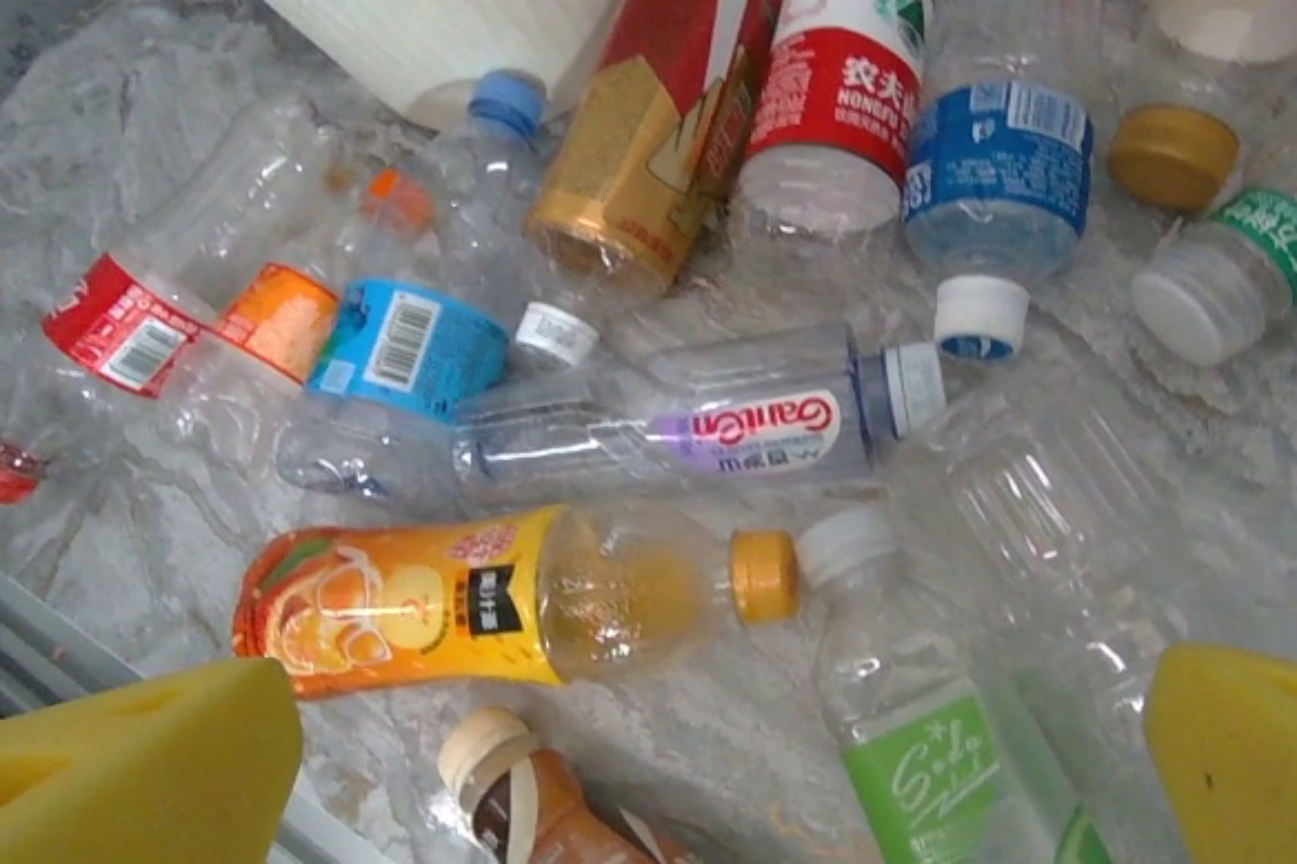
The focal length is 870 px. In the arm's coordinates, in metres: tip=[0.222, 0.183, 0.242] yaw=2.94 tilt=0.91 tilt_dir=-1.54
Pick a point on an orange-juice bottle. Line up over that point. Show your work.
Orange-juice bottle: pixel (489, 598)
Where the gripper would land: (896, 732)
Error right in the image ≈ -0.128 m
Error up in the image ≈ 0.043 m
Image right, in the arm's axes = (cos(yaw), sin(yaw)) = (cos(2.94), sin(2.94)) = (-0.980, 0.200)
Image up, in the arm's axes = (-sin(yaw), cos(yaw)) = (-0.200, -0.980)
Move = error right · image right + error up · image up = -0.128 · (-0.980, 0.200) + 0.043 · (-0.200, -0.980) = (0.117, -0.068) m
Goal = tip + move = (0.222, 0.183) + (0.117, -0.068) = (0.339, 0.115) m
Length of the move = √(0.117² + (-0.068)²) = 0.135 m
Lined up before moving (within 0.02 m)? 0.135 ≥ 0.02, so no
